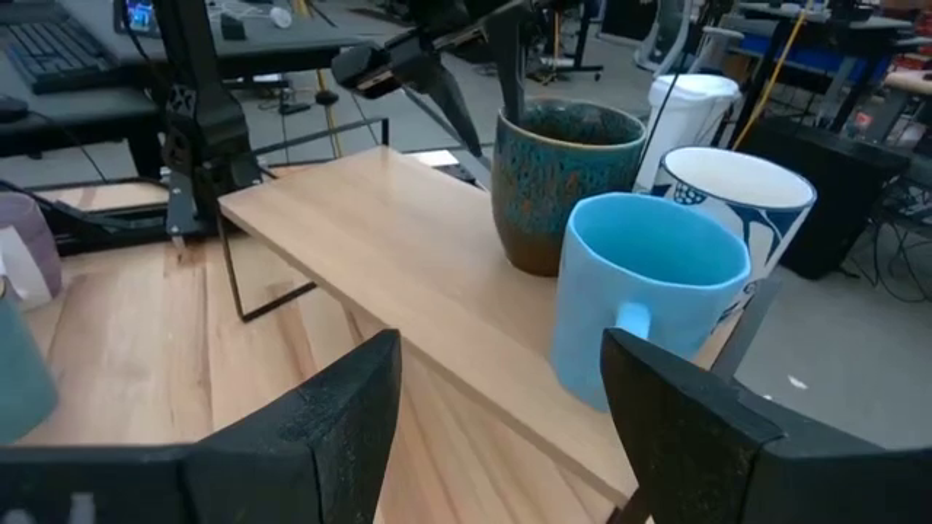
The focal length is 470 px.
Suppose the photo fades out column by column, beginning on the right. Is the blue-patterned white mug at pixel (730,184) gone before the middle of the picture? yes
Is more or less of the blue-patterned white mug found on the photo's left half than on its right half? less
